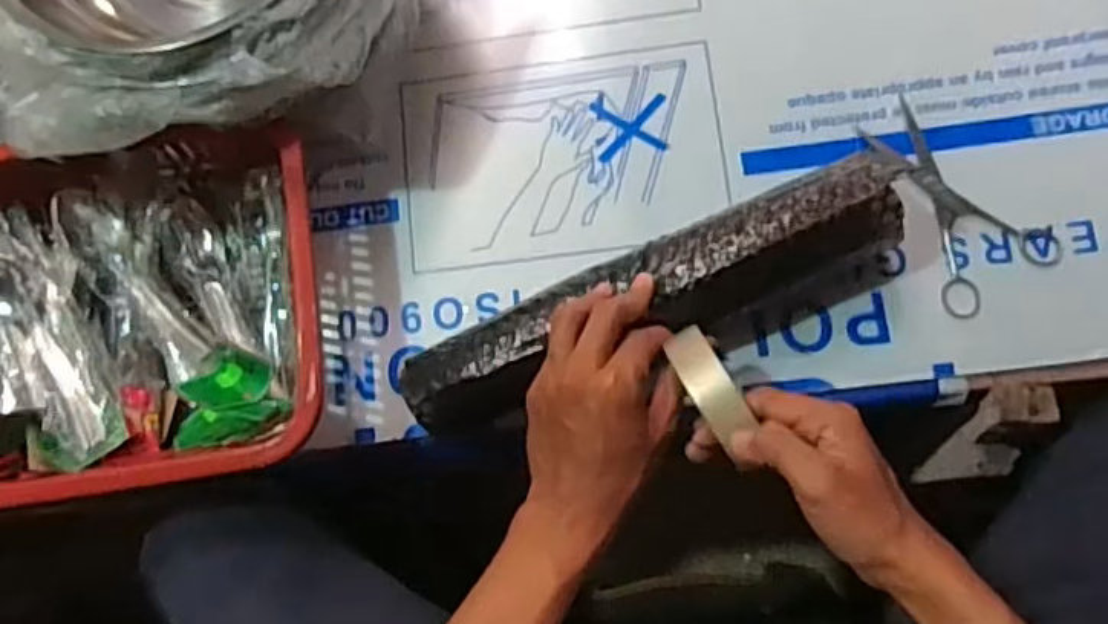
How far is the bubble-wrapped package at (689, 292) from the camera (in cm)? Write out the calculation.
Edge pixels: (408, 404), (894, 190)
Real size parallel to the image plane ≈ 36.3 cm
Size in pixels = √((894 − 408)² + (404 − 190)²) = 531 px
Focal length ≈ 870 px
Distance from the camera = focal length × real size ÷ size in pixels = 870 × 36.3 ÷ 531 = 59.5 cm
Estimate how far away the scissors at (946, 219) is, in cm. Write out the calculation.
Edge pixels: (859, 128), (976, 315)
Real size parallel to the image plane ≈ 16.1 cm
Size in pixels = √((976 − 859)² + (315 − 128)²) = 221 px
Distance from the camera = focal length × real size ÷ size in pixels = 870 × 16.1 ÷ 221 = 63.4 cm
